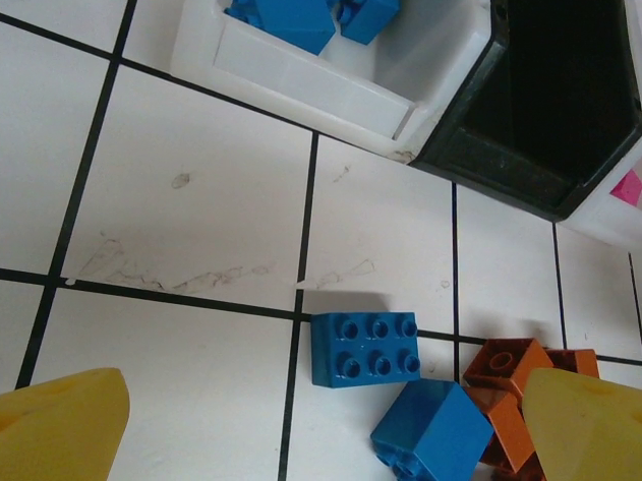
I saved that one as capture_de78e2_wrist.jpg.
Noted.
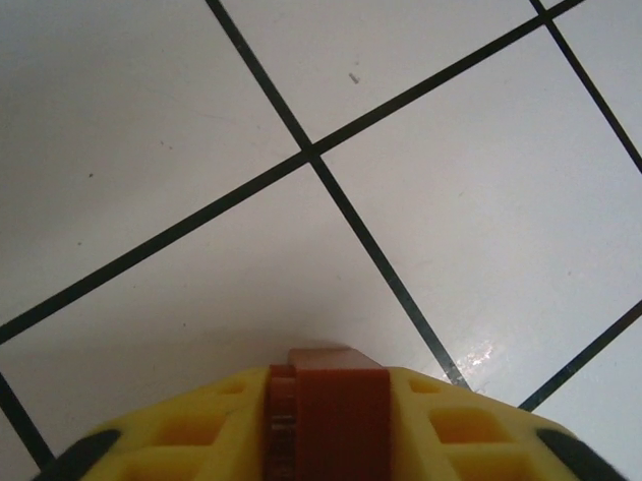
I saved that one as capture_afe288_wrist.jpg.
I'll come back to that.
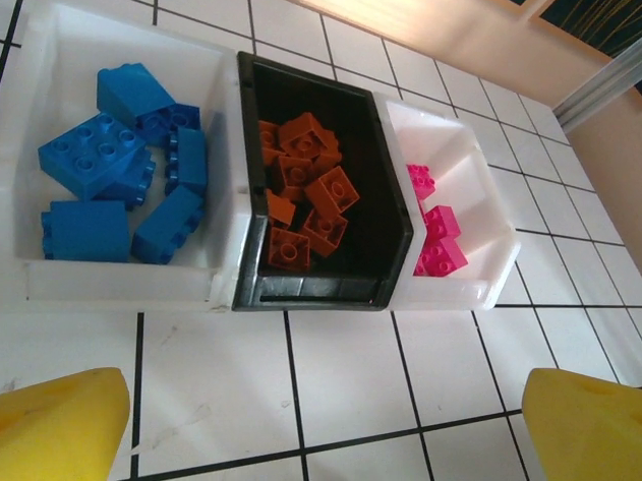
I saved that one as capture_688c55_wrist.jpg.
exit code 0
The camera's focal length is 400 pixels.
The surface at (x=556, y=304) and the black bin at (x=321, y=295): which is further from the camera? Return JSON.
{"result": "surface at (x=556, y=304)"}
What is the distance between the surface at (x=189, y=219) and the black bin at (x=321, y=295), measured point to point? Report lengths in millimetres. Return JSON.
{"result_mm": 101}
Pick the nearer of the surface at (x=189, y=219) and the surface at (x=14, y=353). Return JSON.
{"result": "surface at (x=14, y=353)"}
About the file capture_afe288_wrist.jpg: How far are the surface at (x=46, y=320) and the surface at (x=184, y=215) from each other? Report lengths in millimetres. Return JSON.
{"result_mm": 43}
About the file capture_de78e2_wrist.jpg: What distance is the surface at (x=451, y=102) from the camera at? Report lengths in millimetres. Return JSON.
{"result_mm": 190}
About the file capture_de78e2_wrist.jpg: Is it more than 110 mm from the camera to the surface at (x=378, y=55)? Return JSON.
{"result": true}
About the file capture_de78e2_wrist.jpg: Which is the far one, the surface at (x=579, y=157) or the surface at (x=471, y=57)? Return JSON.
{"result": "surface at (x=579, y=157)"}
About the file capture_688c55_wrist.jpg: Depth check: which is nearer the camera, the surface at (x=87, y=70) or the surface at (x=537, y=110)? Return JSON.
{"result": "surface at (x=87, y=70)"}
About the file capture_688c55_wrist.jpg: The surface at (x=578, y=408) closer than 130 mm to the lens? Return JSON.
{"result": true}
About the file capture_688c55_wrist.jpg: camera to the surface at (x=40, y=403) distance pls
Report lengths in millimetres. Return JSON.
{"result_mm": 72}
